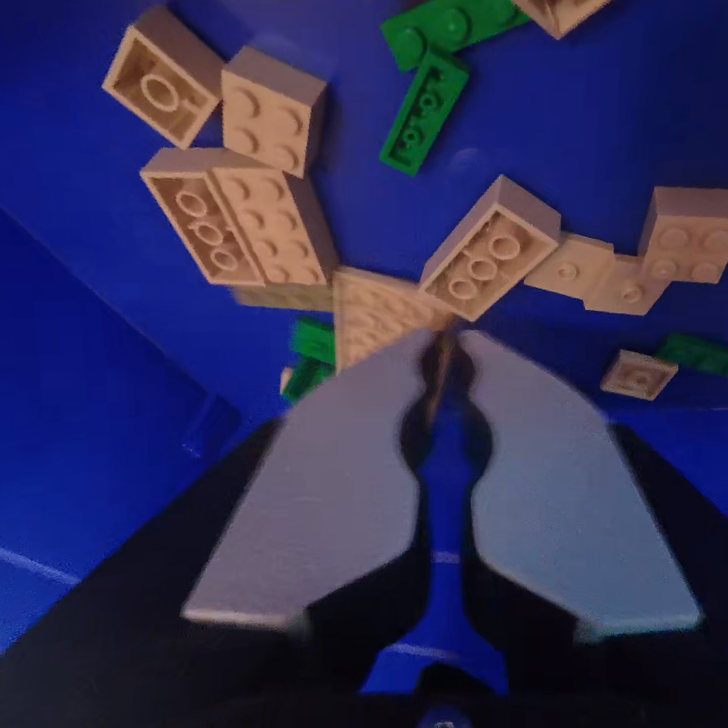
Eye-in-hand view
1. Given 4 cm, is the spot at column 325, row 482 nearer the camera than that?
No
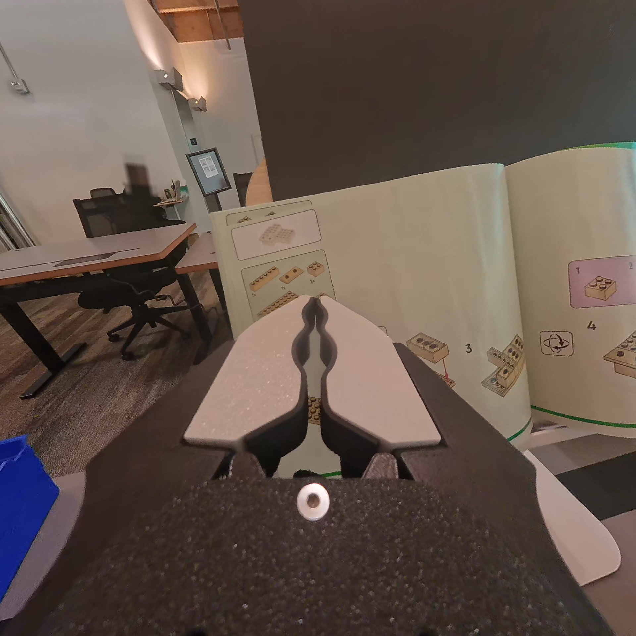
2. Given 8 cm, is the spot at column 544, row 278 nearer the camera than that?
No
